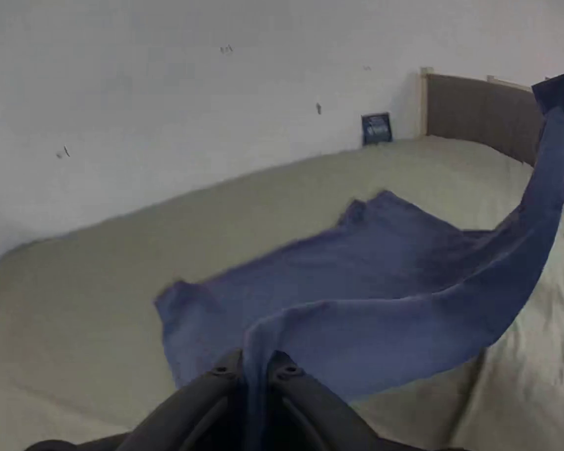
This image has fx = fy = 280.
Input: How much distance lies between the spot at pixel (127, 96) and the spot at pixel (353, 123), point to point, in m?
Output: About 0.907 m.
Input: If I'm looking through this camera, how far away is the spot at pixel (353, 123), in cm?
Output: 116.3 cm from the camera.
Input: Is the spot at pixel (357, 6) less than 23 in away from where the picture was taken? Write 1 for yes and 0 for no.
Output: 0
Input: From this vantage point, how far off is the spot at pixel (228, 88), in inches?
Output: Somewhere near 35.2 in.
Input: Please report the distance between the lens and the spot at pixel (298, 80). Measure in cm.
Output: The camera is 98.4 cm from the spot at pixel (298, 80).
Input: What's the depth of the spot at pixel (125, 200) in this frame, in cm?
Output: 90.2 cm.
